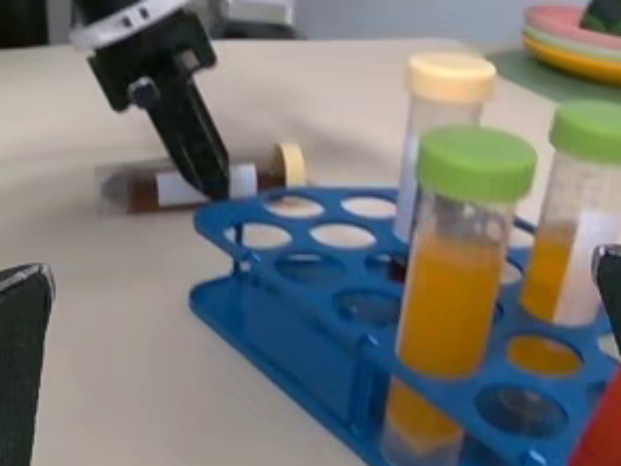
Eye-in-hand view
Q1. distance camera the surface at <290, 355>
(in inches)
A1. 13.5 inches

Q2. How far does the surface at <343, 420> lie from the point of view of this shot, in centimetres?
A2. 31.3 centimetres

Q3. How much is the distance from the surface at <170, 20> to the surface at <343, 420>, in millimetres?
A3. 226 millimetres

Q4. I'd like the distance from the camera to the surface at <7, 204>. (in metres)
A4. 0.462 metres

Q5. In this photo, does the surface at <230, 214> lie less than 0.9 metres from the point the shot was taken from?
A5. yes

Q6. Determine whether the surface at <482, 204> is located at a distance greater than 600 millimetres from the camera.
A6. no

